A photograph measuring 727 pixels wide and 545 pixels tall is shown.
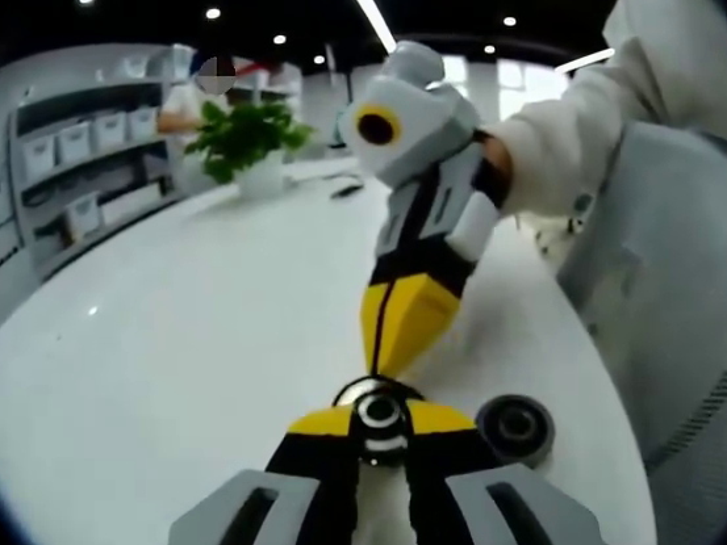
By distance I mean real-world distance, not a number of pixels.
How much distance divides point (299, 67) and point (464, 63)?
290.1 centimetres

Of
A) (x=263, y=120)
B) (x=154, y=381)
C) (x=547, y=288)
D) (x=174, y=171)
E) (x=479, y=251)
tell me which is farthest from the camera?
(x=174, y=171)

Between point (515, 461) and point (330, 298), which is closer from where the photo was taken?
point (515, 461)

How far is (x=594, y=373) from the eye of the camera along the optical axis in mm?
130

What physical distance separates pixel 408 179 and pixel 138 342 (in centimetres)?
28.1

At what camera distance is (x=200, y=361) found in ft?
0.591

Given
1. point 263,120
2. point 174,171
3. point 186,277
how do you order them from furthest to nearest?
point 174,171, point 263,120, point 186,277

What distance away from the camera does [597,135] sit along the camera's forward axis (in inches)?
6.55

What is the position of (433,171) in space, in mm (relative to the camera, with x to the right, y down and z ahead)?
(44, -64, 166)

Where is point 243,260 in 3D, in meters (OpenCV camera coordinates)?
(-0.156, -0.016, 0.343)

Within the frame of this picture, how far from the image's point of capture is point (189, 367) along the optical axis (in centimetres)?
17.5

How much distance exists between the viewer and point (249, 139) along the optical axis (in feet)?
2.042

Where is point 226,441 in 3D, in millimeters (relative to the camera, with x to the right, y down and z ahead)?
(-77, 93, 121)

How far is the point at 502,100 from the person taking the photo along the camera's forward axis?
380.5cm

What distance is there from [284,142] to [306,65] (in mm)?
4885

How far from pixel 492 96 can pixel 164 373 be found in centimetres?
540.8

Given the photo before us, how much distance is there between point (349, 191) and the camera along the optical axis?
0.630 meters

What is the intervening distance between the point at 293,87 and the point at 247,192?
414.3 centimetres

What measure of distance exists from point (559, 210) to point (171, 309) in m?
0.396

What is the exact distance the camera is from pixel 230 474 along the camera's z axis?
10.3 cm

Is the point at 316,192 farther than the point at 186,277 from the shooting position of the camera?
Yes

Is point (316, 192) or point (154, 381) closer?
point (154, 381)

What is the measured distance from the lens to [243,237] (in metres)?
0.435
